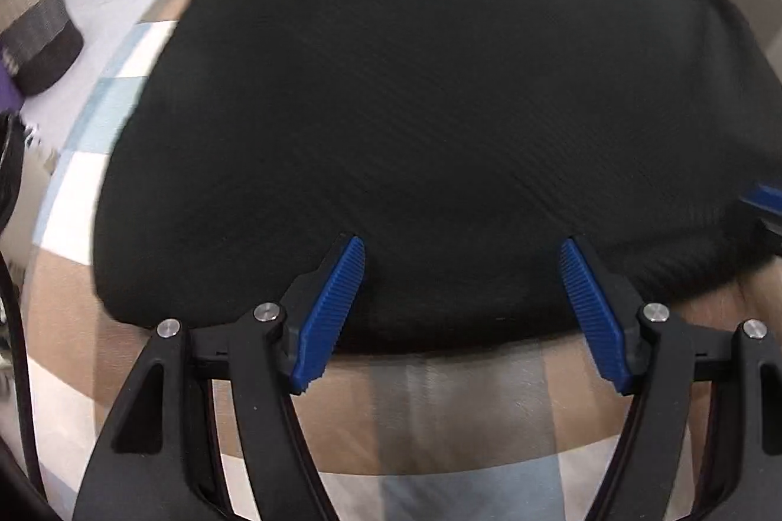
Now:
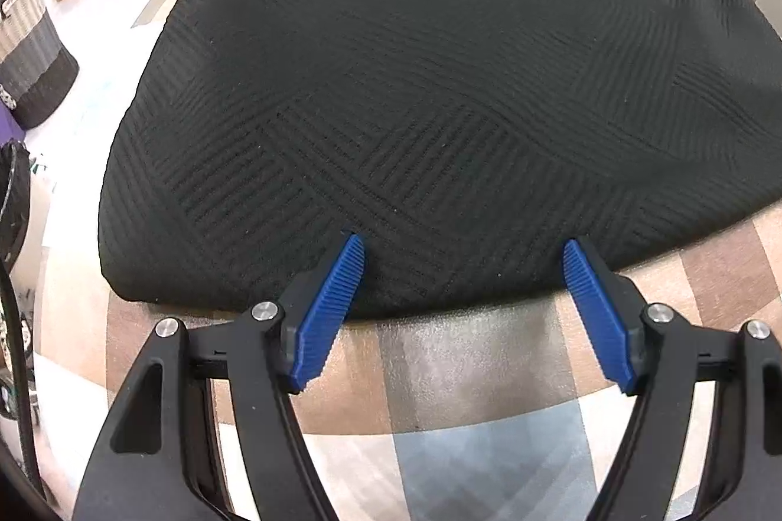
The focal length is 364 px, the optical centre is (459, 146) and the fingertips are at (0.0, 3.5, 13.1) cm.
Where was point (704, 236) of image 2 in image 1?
[690, 296]
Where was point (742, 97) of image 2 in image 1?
[745, 156]
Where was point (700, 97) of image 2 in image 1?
[705, 152]
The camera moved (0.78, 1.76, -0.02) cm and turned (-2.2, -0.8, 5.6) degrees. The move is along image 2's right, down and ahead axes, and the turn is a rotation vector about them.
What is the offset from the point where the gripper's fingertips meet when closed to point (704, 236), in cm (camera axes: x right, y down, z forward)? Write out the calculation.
Same point in image 1: (690, 296)
Lens distortion: too large to triangulate
Depth by eye ≈ 15.2 cm
Right of the camera ≈ 12.6 cm
Down from the camera ≈ 4.6 cm
Offset = (right, down, depth) - fingertips = (12.6, 4.6, 15.2) - (0.0, 3.5, 13.1) = (12.6, 1.1, 2.1) cm
Between the fingers? no
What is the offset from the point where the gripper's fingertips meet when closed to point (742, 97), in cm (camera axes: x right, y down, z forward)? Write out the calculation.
Same point in image 1: (745, 156)
Lens distortion: too large to triangulate
Depth by eye ≈ 21.0 cm
Right of the camera ≈ 21.2 cm
Down from the camera ≈ -3.7 cm
Offset = (right, down, depth) - fingertips = (21.2, -3.7, 21.0) - (0.0, 3.5, 13.1) = (21.2, -7.2, 7.9) cm
Between the fingers? no
